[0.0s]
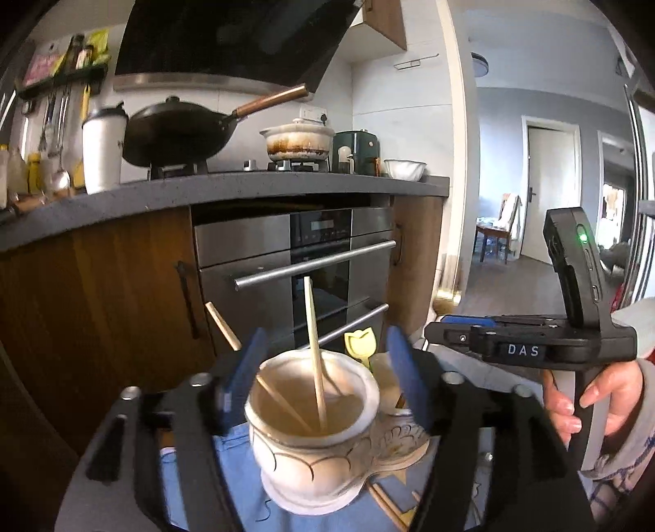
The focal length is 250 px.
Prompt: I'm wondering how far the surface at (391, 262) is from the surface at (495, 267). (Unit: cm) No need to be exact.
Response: roughly 242cm

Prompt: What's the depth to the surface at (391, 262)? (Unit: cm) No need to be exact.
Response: roughly 84cm

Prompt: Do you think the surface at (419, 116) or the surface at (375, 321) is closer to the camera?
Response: the surface at (375, 321)

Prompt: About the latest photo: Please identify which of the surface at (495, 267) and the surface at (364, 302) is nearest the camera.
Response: the surface at (364, 302)

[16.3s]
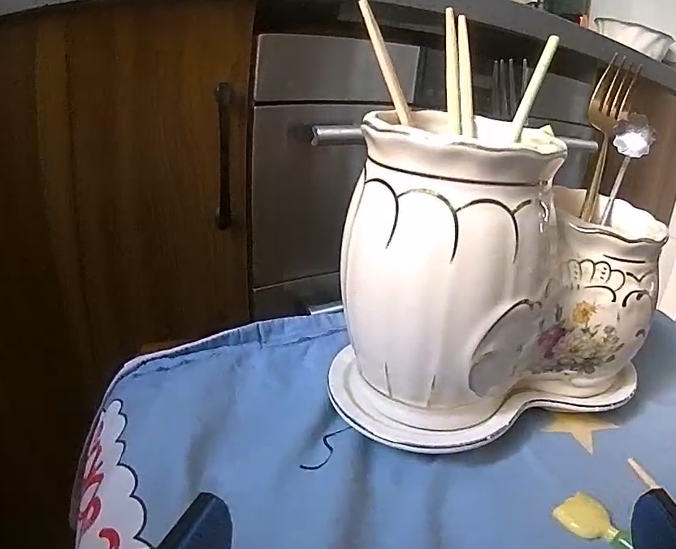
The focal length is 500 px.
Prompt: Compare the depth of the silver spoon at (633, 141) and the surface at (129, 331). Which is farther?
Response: the surface at (129, 331)

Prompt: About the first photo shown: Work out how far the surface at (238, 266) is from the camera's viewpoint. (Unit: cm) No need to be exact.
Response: roughly 47cm

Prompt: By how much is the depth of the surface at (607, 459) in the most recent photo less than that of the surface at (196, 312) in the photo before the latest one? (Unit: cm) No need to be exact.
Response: 20cm

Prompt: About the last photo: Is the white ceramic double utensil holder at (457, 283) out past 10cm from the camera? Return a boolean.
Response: true

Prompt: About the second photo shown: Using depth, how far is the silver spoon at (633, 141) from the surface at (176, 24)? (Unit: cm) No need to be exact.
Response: roughly 41cm

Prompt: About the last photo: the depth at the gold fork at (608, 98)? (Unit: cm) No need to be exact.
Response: roughly 28cm

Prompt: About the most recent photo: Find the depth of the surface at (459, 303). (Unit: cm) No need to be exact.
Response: roughly 18cm

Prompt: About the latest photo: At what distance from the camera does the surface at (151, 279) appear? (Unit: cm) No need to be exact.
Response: roughly 52cm

